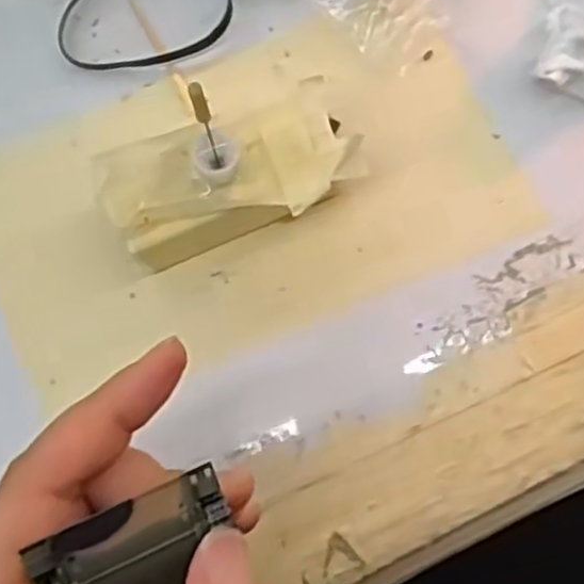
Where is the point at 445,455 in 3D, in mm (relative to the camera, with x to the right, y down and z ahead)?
(53, 55, 271)

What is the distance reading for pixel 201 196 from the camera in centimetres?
25.8

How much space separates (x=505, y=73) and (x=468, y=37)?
2.0cm

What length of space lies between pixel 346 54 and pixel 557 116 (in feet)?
0.28

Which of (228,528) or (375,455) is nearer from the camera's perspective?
(228,528)

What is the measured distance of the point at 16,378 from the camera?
0.28 meters

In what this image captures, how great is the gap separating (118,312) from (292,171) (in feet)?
0.28

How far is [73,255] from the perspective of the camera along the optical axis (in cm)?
28.9

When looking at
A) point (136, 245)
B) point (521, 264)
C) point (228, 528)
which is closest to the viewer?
point (228, 528)

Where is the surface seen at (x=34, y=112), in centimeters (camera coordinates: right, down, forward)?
(-10.0, -7.0, 29.9)

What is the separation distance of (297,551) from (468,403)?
0.249 feet

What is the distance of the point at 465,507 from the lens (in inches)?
10.54

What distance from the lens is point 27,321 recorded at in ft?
0.94

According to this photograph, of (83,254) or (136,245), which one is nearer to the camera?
(136,245)

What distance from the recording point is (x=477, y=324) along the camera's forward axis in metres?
0.28

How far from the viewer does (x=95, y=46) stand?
30.3 cm

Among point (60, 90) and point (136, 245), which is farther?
point (60, 90)

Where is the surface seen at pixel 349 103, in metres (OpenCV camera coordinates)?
(0.022, -0.072, 0.293)

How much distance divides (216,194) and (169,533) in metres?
0.12

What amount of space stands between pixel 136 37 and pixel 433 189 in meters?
0.13

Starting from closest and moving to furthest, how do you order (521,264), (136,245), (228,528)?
(228,528)
(136,245)
(521,264)

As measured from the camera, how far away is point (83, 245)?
0.29 m

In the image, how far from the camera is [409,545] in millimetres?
267
